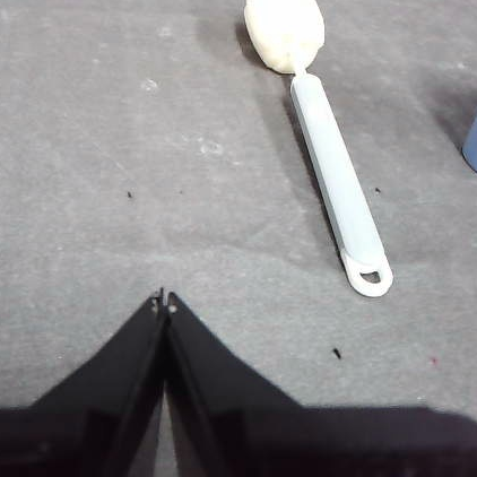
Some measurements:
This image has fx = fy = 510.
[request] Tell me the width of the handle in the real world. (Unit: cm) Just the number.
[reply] 2.0
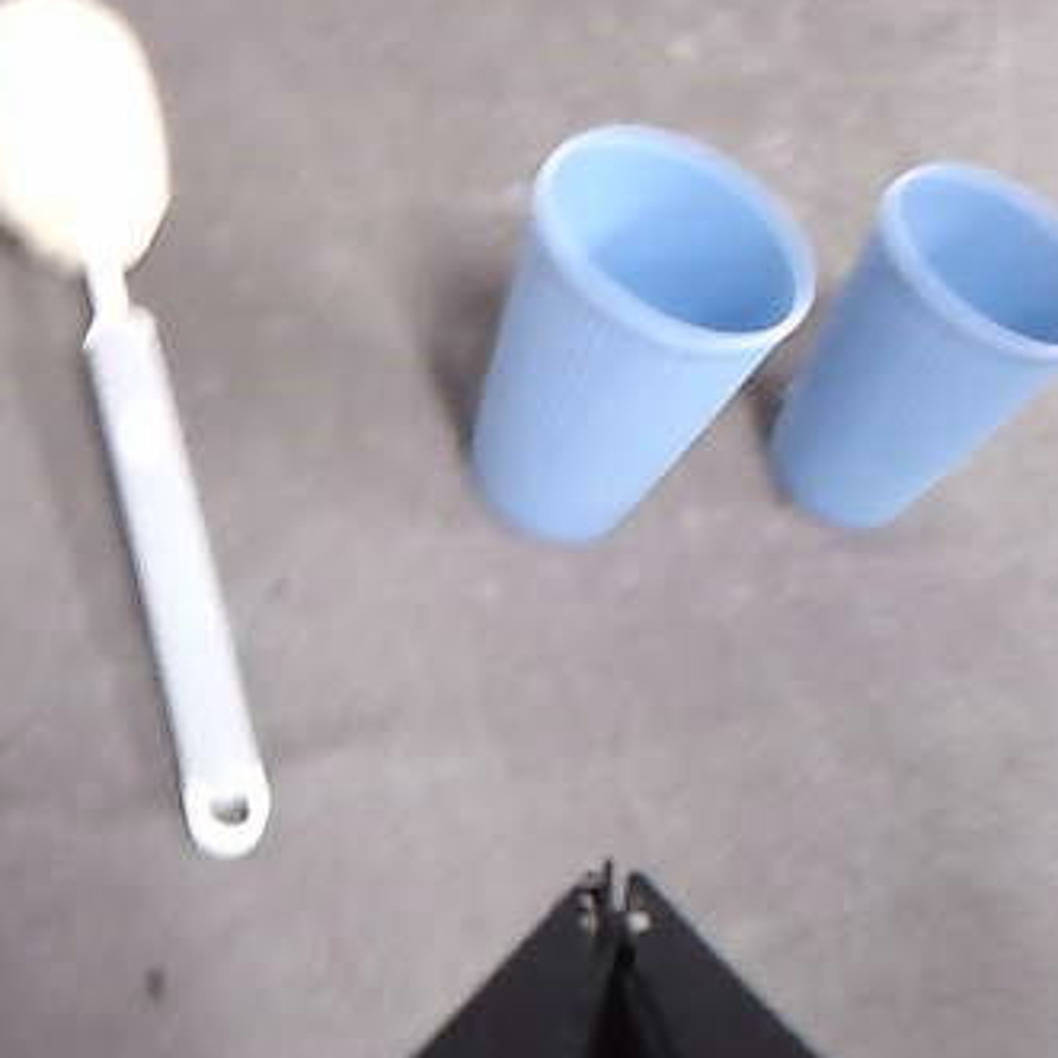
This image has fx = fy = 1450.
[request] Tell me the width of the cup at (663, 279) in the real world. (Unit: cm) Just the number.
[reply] 6.9
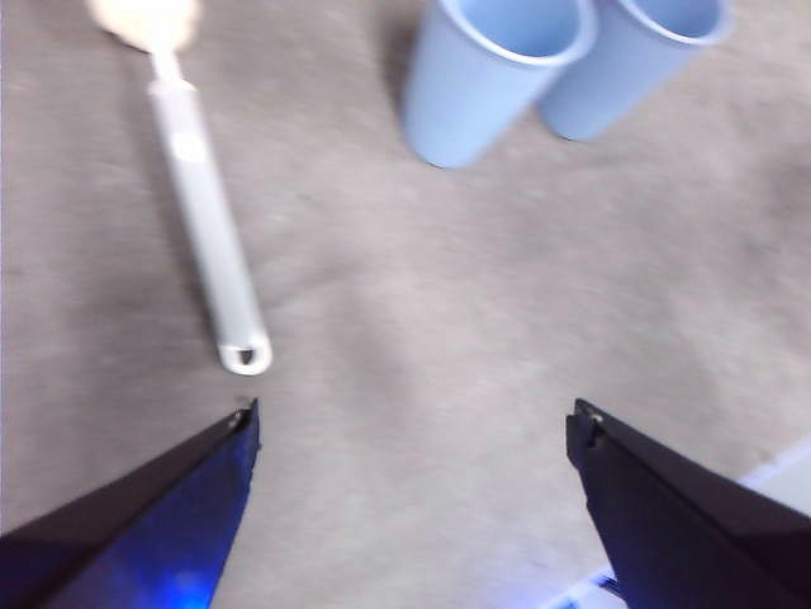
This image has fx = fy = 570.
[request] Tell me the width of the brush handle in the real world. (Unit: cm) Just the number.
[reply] 2.3
